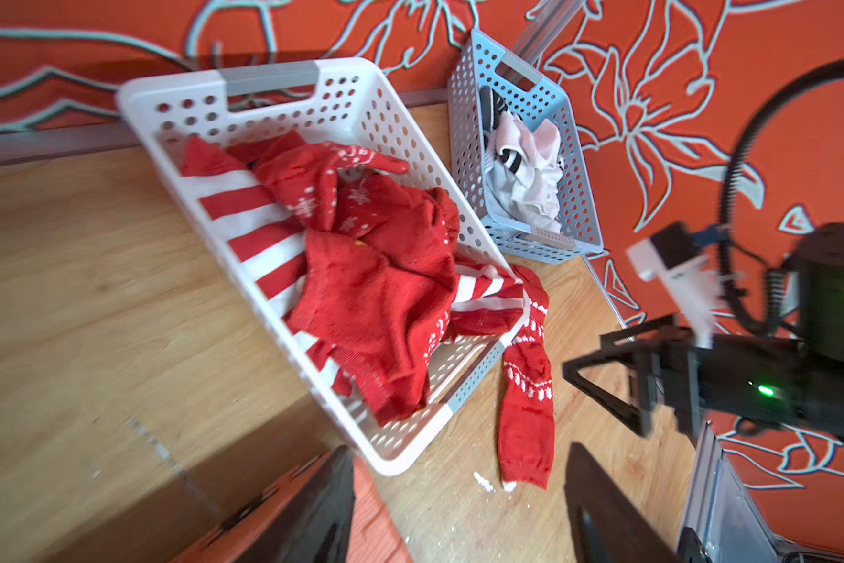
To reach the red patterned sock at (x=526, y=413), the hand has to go right.
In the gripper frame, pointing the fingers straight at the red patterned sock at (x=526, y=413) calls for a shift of 83 millimetres to the right and 220 millimetres down.
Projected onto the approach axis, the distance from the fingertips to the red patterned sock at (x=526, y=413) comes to 211 millimetres.
